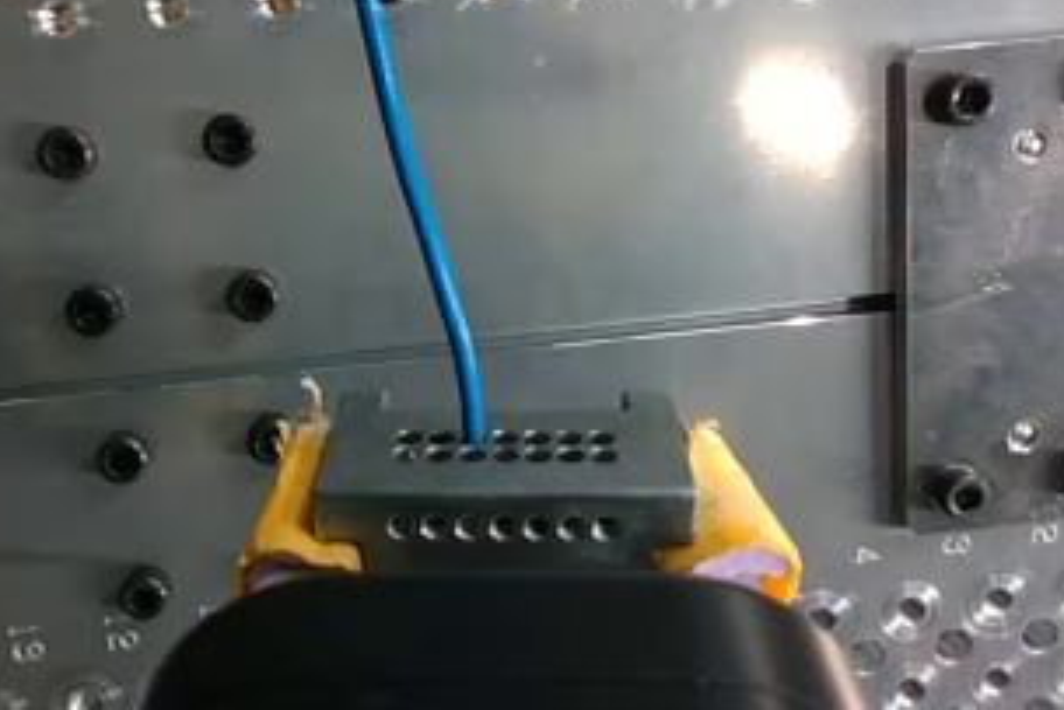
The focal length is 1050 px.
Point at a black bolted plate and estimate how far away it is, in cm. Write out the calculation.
Location: (1027, 274)
Endpoints: (1022, 36), (1022, 519)
Size in the image = 519 - 36 = 483 px
Real size ≈ 9.9 cm
Depth = focal length · real size / size in the image = 1050 · 9.9 / 483 = 21.5 cm
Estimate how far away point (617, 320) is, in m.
0.215
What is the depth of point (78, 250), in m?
0.205
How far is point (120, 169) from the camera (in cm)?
20.2
